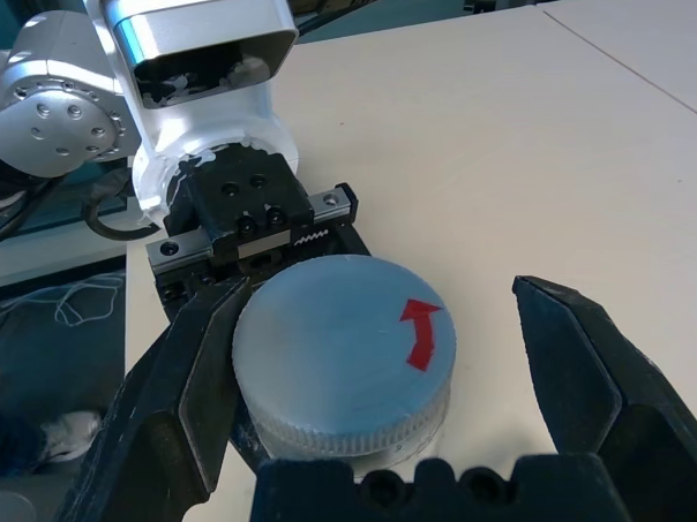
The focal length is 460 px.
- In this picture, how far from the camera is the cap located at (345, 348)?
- 9.7 cm.
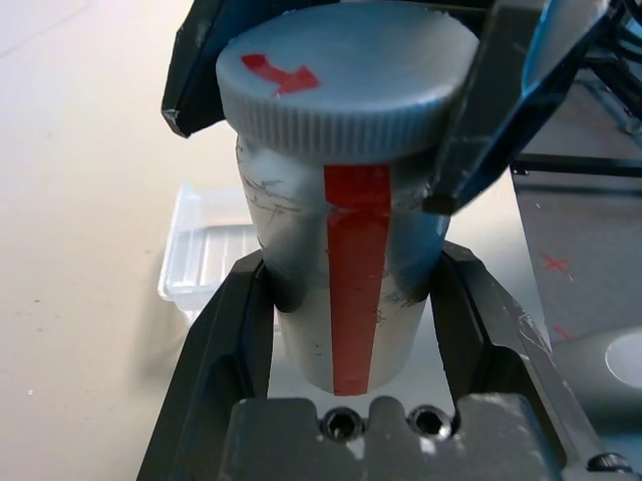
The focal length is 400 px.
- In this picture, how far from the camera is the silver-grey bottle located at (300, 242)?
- 8.5 cm.
